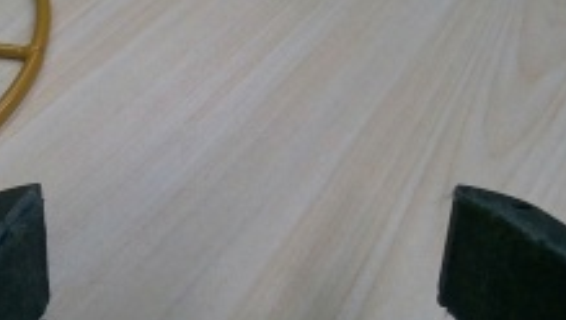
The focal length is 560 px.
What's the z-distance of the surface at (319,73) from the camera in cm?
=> 19.8 cm
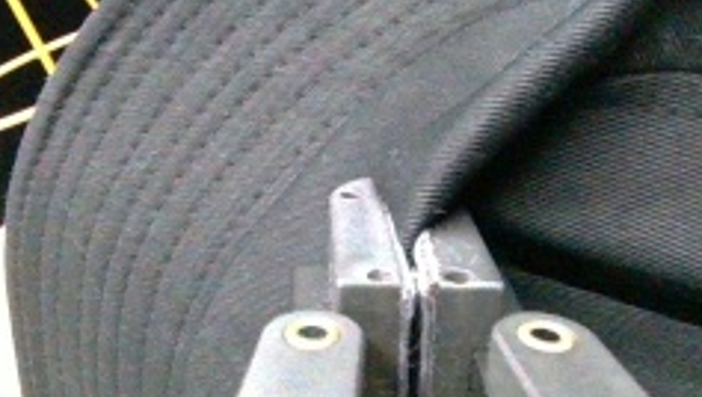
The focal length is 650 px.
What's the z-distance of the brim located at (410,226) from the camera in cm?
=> 9.2 cm
